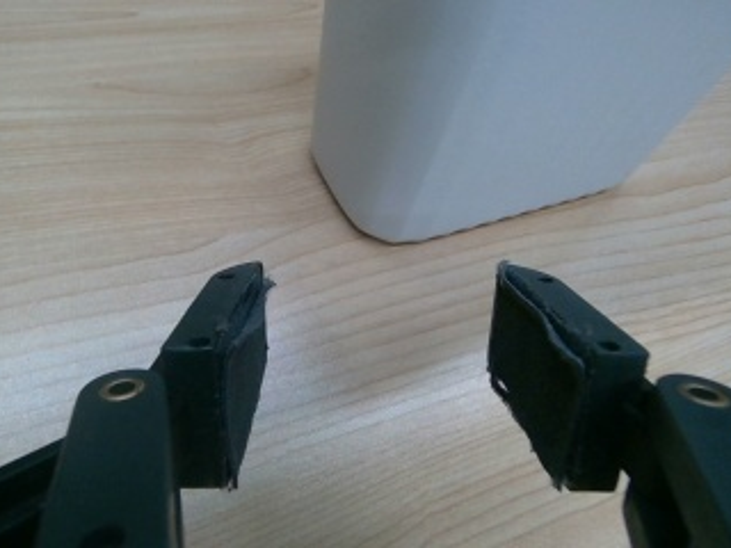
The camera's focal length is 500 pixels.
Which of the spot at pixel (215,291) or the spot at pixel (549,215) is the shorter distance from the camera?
The spot at pixel (215,291).
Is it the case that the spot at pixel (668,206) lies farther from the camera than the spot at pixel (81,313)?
Yes.
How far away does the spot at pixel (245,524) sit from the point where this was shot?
12.3 cm.
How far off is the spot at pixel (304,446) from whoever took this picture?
13.7 cm.
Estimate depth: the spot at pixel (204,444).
7.3 cm.
